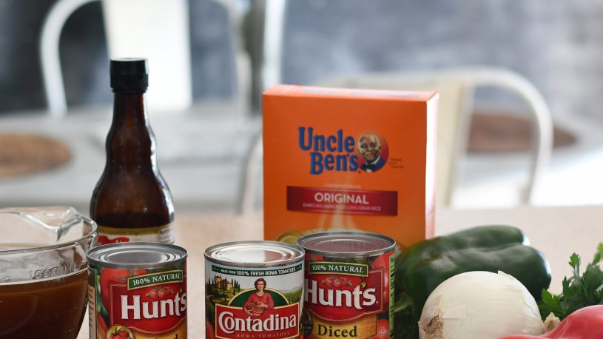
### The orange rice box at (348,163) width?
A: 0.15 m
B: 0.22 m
A

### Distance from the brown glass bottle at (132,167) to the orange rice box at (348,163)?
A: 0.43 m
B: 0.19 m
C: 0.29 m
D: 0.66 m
B

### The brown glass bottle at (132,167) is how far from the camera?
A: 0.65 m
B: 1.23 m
B

